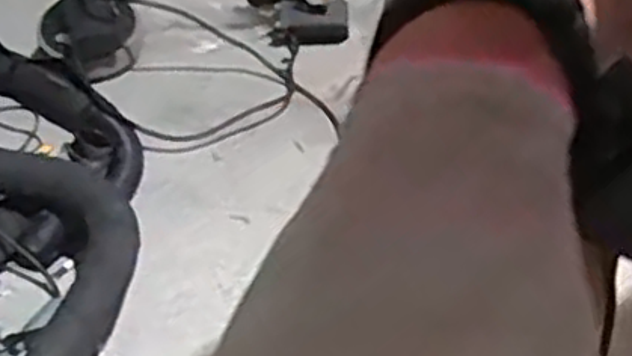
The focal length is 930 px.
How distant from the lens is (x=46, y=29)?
4.124ft

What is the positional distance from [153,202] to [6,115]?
0.280m

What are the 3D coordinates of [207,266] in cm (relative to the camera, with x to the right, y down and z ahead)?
(-12.0, 9.7, 104.5)

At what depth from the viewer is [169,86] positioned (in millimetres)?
1313

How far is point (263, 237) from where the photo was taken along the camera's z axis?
3.563ft

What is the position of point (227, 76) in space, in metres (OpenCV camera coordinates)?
(-0.127, -0.146, 1.326)

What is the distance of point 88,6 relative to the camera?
125.9cm

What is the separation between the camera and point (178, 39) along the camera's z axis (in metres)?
1.378

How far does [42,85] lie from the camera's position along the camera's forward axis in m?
1.244

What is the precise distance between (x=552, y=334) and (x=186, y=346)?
77.1cm

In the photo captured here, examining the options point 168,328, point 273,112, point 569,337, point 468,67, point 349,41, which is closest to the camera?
point 569,337

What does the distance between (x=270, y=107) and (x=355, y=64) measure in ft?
0.596

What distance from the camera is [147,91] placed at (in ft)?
4.283

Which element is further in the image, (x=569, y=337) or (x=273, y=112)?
(x=273, y=112)

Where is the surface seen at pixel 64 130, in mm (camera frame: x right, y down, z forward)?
(-337, -65, 1260)

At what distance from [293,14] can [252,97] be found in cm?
15.4

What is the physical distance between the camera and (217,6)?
1497 mm

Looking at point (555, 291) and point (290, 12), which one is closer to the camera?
point (555, 291)

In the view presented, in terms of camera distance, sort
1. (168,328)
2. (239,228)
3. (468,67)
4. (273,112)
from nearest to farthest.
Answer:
(468,67)
(168,328)
(239,228)
(273,112)

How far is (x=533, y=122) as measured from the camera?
0.228m

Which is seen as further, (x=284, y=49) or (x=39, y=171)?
(x=284, y=49)

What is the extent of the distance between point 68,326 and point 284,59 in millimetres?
609

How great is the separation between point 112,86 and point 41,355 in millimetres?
535
